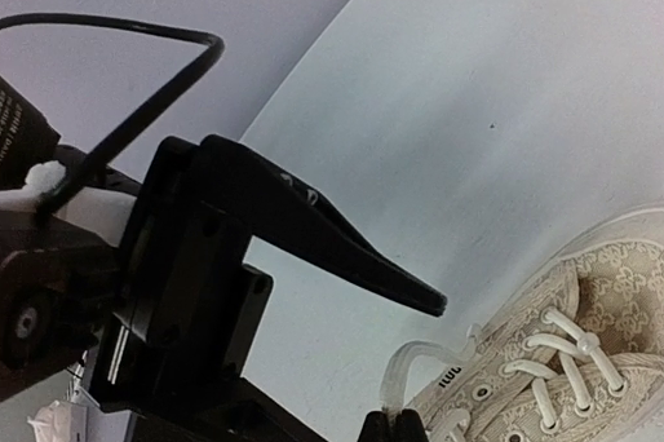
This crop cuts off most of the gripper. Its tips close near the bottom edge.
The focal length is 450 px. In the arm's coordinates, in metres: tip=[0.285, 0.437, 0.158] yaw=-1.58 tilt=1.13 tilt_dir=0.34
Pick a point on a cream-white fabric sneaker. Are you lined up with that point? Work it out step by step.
Cream-white fabric sneaker: at (627, 317)
Where the gripper would land if lowered vertically: (404, 424)
Offset right in the picture ≈ 0.039 m
Offset up in the picture ≈ 0.043 m
Picture right, in the arm's axes = (cos(yaw), sin(yaw)) = (cos(-1.58), sin(-1.58)) = (-0.009, -1.000)
Picture up, in the arm's axes = (-sin(yaw), cos(yaw)) = (1.000, -0.009)
Move = offset right × picture right + offset up × picture up = 0.039 × (-0.009, -1.000) + 0.043 × (1.000, -0.009) = (0.043, -0.039) m
Target = tip + move = (0.285, 0.437) + (0.043, -0.039) = (0.328, 0.398) m
Distance to move = √(0.043² + (-0.039)²) = 0.058 m
Lined up (within 0.02 m)? 0.058 ≥ 0.02, so no
